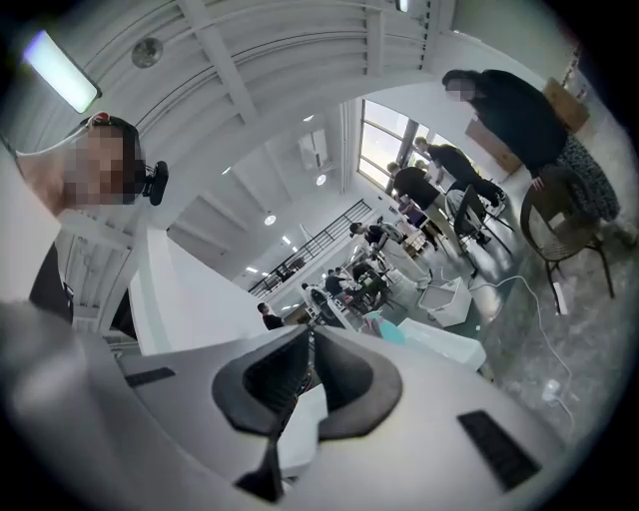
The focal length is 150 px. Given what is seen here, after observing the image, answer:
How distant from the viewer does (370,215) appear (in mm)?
6293

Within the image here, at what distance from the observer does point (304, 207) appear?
755.1cm

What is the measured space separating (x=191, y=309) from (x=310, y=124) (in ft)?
20.181

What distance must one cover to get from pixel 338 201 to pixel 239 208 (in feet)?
15.808

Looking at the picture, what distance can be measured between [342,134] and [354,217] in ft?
11.618

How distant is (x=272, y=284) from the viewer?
692.0 centimetres

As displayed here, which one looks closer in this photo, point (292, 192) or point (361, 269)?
point (361, 269)

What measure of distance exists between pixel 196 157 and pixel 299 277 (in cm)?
562.2

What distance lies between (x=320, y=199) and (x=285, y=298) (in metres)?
5.238

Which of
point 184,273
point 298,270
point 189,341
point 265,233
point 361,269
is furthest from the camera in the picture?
point 265,233

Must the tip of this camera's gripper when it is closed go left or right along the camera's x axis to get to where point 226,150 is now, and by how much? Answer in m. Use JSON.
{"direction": "left", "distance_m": 0.809}

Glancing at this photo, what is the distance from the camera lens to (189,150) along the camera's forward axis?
1.025 metres

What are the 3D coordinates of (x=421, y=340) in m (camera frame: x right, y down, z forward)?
(0.385, 0.302, 0.424)

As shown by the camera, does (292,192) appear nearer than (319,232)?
Yes

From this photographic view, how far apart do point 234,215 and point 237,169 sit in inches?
80.36

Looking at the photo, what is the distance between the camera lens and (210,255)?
632.0 cm

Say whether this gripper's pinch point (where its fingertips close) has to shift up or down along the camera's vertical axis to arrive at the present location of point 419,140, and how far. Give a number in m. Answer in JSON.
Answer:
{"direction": "up", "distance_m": 1.925}

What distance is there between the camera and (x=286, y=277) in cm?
684.0

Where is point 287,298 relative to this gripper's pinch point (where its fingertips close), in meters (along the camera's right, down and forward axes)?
(-1.184, 1.983, 6.757)

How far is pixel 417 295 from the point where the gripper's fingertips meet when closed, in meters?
2.579

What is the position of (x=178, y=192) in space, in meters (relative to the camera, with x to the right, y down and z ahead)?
(-1.279, -0.604, 1.097)

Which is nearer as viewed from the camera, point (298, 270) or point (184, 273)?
point (184, 273)

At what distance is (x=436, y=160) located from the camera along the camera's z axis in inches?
68.18

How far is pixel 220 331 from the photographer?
2.054 metres

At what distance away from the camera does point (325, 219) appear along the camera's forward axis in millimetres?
7503

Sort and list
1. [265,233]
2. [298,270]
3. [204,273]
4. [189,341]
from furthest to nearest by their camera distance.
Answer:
1. [265,233]
2. [298,270]
3. [204,273]
4. [189,341]

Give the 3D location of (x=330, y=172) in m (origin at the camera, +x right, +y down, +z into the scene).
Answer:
(0.862, -3.903, 6.538)
